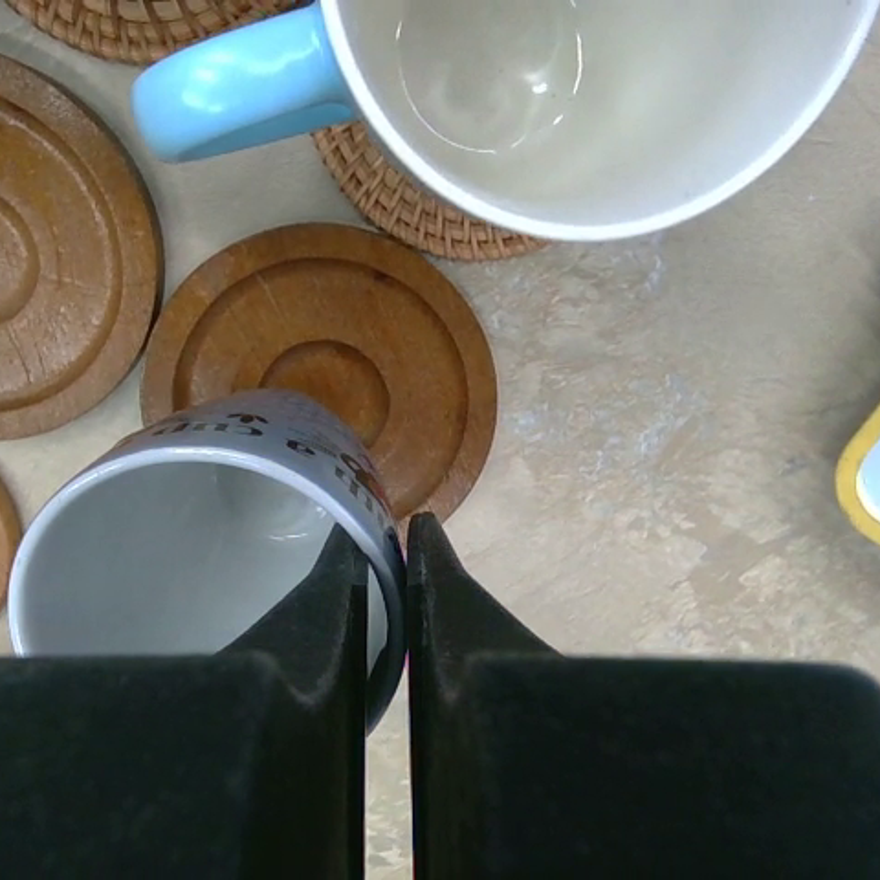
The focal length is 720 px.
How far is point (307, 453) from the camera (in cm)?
12.6
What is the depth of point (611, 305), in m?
0.227
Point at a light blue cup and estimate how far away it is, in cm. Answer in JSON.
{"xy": [572, 120], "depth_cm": 19.3}
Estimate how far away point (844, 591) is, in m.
0.268
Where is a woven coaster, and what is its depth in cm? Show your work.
Position in the image: (380, 191)
Edge pixels: (313, 139), (500, 259)
Apparent size = sqrt((500 - 313)**2 + (259 - 139)**2) = 222 px
Physical size ~ 6.4 cm
Depth = focal length * physical size / apparent size = 720 * 6.4 / 222 = 20.8 cm
